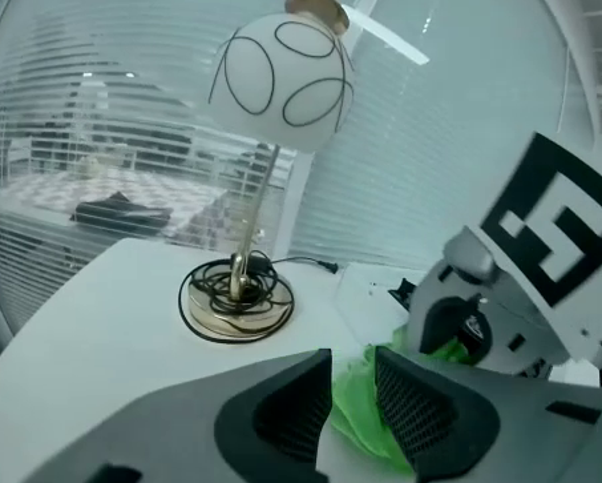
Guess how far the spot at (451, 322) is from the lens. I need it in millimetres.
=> 123 mm
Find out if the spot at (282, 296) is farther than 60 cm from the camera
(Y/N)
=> N
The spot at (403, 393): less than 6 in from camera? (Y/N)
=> Y
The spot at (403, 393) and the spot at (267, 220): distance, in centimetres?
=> 40.1 cm
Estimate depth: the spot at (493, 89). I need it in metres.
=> 0.369 m
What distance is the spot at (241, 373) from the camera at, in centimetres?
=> 8.0 cm
